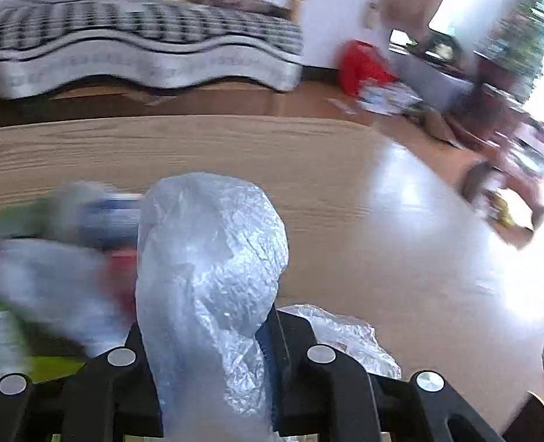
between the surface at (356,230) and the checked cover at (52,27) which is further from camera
The checked cover at (52,27) sits farther back.
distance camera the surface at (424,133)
Estimated at 81.8 inches.
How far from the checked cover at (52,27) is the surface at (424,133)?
Estimated: 81.3 inches.
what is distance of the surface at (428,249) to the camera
Roughly 16.2 inches from the viewpoint.
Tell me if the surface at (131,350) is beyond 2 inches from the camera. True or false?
True.
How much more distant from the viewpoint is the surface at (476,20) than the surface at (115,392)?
by 78.1 inches
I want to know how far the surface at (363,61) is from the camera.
83.2 inches.
